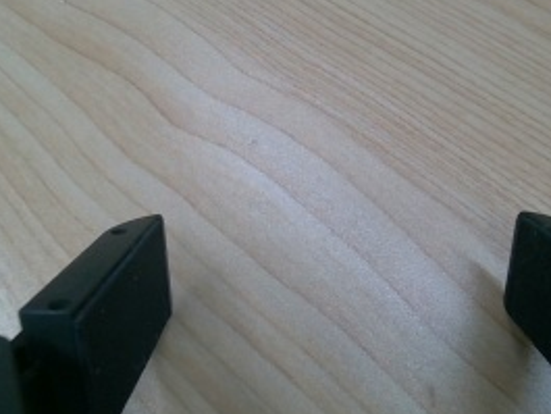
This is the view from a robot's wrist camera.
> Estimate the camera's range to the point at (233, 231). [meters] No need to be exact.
Around 0.11 m.
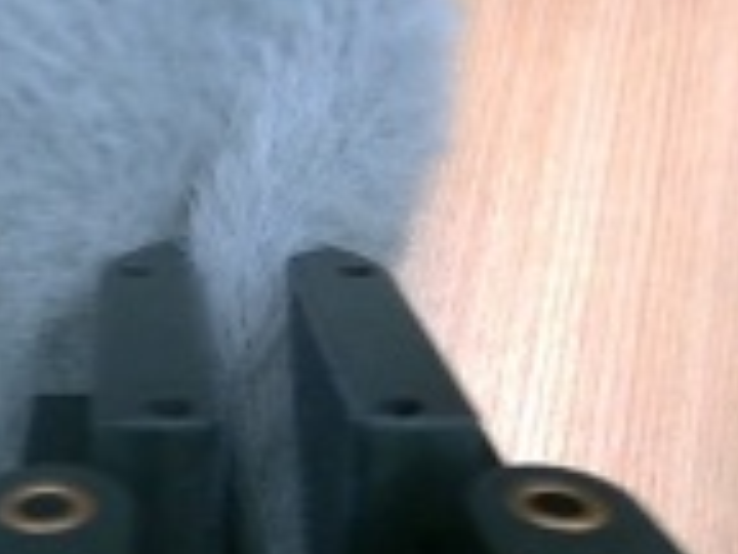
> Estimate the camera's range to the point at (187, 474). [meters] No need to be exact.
Around 0.08 m.
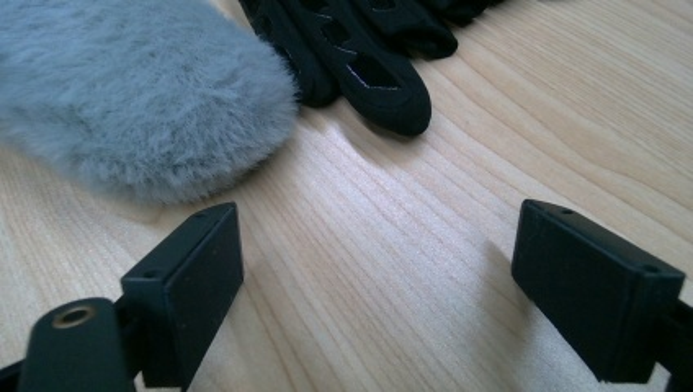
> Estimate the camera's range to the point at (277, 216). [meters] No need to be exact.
Around 0.11 m.
